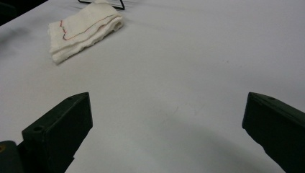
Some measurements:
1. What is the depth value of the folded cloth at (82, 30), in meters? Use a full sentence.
The folded cloth at (82, 30) sits 0.281 m from the camera.
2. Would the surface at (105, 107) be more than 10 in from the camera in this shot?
no
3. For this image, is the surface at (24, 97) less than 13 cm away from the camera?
no
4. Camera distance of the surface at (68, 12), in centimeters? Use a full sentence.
The surface at (68, 12) is at a depth of 40.4 cm.
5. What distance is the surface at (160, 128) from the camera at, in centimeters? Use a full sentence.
The z-distance from the camera to the surface at (160, 128) is 14.9 cm.
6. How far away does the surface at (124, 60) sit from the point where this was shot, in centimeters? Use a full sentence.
Relative to the camera, the surface at (124, 60) sits at a depth of 22.6 cm.
